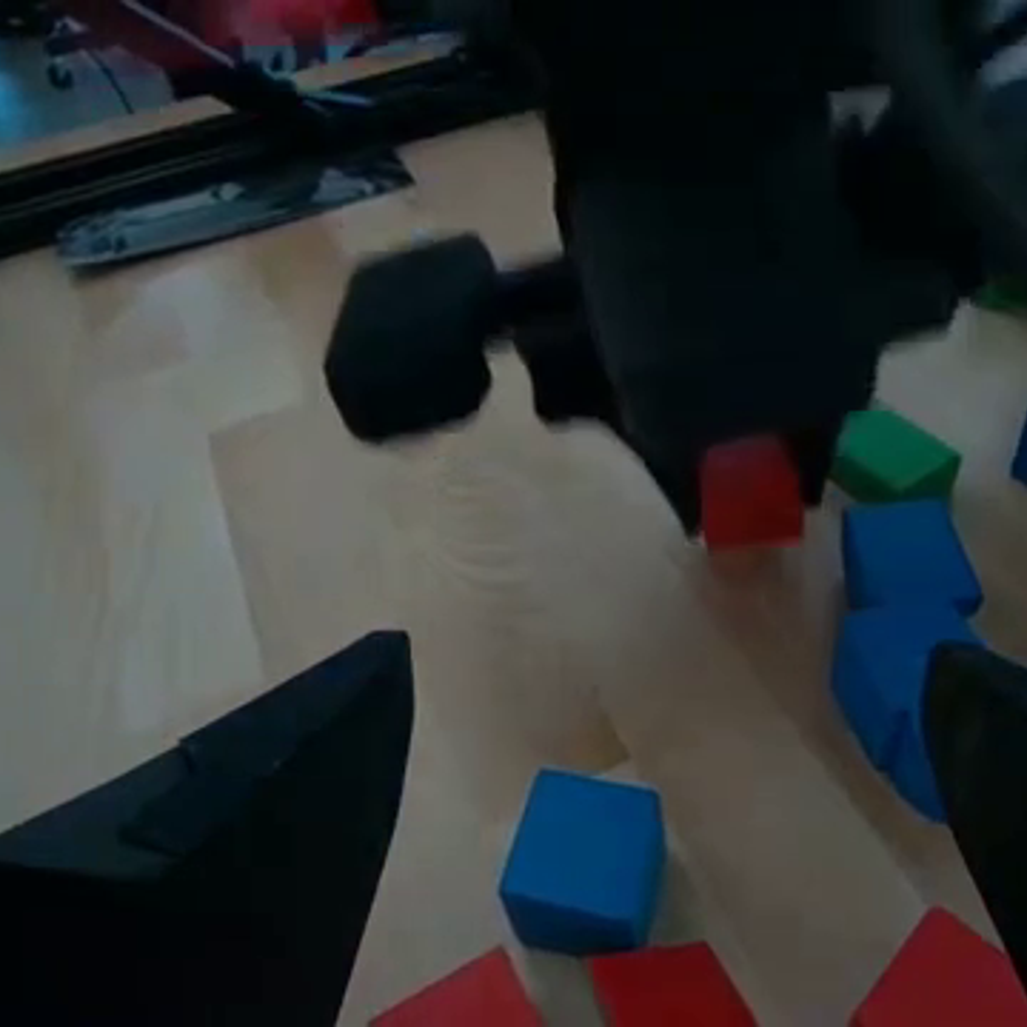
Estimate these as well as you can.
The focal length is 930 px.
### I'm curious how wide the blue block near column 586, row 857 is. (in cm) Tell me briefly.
roughly 3.3 centimetres

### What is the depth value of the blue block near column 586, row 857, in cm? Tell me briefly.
Approximately 19.9 centimetres.

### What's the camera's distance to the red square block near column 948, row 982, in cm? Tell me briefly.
17.3 centimetres from the camera.

